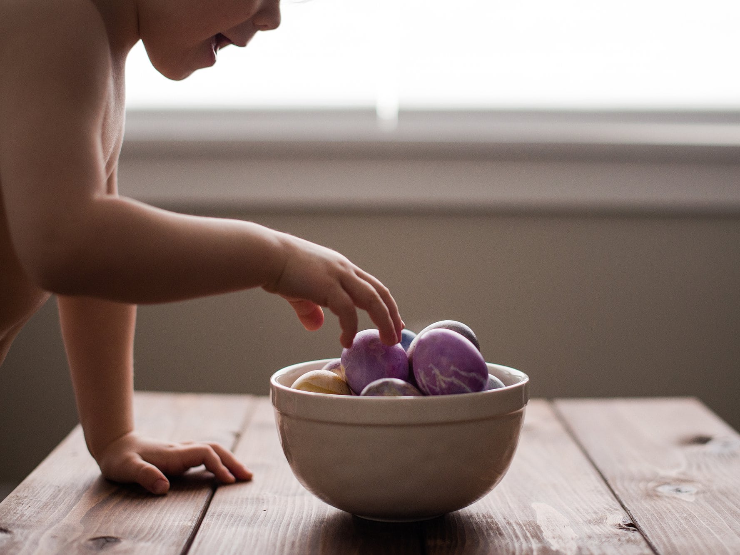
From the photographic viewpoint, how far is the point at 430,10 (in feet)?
4.66

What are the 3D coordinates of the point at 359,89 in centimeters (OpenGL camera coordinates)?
(-2, 36, -145)

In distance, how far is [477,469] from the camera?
0.56 metres

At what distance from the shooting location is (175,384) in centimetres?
146

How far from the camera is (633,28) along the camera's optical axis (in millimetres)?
1412

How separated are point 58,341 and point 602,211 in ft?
3.44

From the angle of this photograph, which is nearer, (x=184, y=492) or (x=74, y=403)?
(x=184, y=492)

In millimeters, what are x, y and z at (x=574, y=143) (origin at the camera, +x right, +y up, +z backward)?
(358, 235, -1318)

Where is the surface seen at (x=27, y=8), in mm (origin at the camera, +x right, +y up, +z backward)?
(-262, 206, -579)

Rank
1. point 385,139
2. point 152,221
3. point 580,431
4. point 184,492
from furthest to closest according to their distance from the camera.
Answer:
point 385,139 > point 580,431 > point 184,492 > point 152,221

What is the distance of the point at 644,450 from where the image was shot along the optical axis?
0.81 meters

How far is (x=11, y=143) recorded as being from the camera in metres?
0.54

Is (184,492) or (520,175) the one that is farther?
(520,175)

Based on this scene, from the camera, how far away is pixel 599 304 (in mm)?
1407

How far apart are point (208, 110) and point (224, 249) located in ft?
3.23

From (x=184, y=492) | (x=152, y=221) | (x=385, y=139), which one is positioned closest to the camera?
(x=152, y=221)

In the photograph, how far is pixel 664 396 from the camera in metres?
1.42

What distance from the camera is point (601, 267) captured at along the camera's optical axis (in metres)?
1.40

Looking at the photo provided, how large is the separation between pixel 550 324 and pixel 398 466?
925 mm

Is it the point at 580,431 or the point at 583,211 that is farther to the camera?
the point at 583,211

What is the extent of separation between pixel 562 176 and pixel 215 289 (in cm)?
93

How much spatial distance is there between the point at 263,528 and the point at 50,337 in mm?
998

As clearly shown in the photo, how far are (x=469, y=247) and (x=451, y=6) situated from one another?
456 mm
